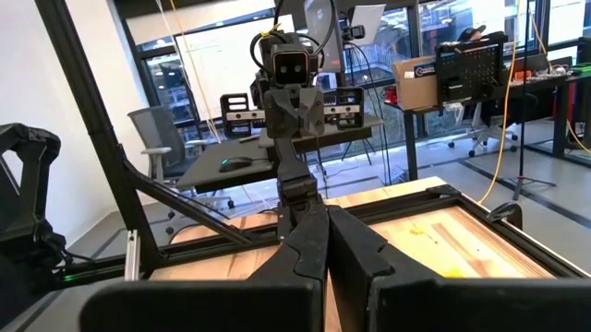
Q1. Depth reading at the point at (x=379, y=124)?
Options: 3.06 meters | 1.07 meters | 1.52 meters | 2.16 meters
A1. 1.07 meters

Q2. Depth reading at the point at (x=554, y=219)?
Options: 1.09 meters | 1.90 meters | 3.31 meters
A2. 1.90 meters

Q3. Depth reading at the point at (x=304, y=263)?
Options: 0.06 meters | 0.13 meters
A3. 0.06 meters

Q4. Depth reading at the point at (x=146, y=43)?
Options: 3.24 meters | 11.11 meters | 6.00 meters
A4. 3.24 meters

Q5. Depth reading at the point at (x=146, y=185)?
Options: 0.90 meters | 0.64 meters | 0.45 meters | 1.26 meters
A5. 0.64 meters

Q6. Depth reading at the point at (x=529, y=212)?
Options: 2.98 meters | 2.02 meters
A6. 2.02 meters

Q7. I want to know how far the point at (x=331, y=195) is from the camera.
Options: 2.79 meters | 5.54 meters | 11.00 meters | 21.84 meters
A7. 2.79 meters

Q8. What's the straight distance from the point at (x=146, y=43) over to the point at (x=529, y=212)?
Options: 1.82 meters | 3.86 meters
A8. 3.86 meters

